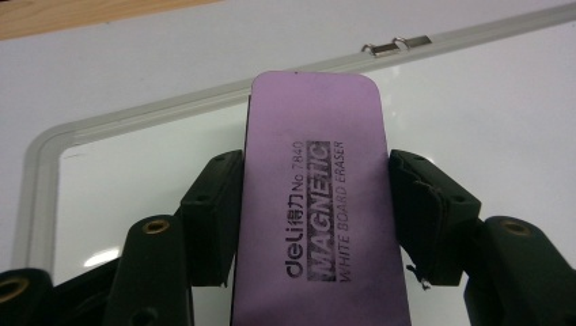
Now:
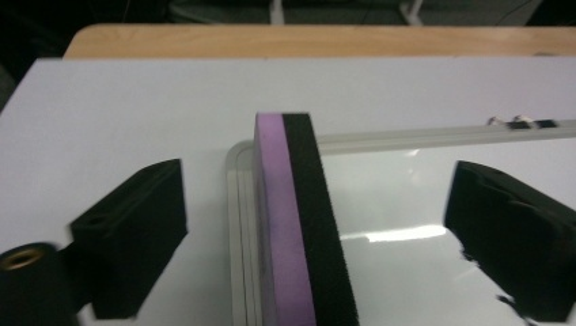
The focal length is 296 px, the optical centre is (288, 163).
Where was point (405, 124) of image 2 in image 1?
[260, 71]
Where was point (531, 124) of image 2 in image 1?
[400, 45]
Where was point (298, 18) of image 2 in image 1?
out of view
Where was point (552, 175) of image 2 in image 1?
[415, 102]
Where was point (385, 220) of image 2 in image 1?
hidden
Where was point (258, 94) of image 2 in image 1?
[91, 67]
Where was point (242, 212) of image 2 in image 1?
[37, 214]
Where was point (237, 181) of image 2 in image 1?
[36, 178]
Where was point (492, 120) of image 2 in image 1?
[366, 46]
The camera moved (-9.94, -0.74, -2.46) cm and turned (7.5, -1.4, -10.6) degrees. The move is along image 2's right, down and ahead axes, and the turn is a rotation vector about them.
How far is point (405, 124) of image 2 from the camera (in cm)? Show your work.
In image 1: (260, 71)
Lens distortion: small
With the camera's turn undone = (260, 71) rotated by (-7.5, 1.4, 10.6) degrees = (281, 109)
Parallax in x = 281 - 405 = -124 px
Pixels from centre = 281 - 288 = -7 px
Depth = (focal length * move right - pixels from centre * move ahead) / parallax = (296 * (-9.94) - (-7) * (-2.46)) / (-124) = (-2942.24 - 17.22) / (-124) = -2959.46 / (-124) = 23.9 cm
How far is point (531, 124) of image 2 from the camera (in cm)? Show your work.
In image 1: (400, 45)
Lens distortion: small
With the camera's turn undone = (400, 45) rotated by (-7.5, 1.4, 10.6) degrees = (420, 109)
Parallax in x = 420 - 531 = -111 px
Pixels from centre = 420 - 288 = 132 px
Depth = (focal length * move right - pixels from centre * move ahead) / parallax = (296 * (-9.94) - 132 * (-2.46)) / (-111) = (-2942.24 - (-324.72)) / (-111) = -2617.52 / (-111) = 23.6 cm
